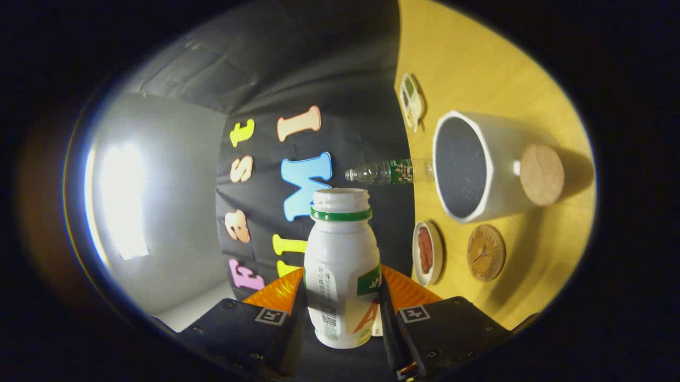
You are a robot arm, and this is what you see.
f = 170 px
the uncapped bottle at [341, 265] depth estimate (m): 0.092
the uncapped bottle at [341, 265]–the point at [487, 244] distance (m): 0.180
nearest pick (the point at [230, 228], the point at [341, 125]): point at [341, 125]
spatial distance the point at [348, 227] to the point at [419, 150] (m): 0.488
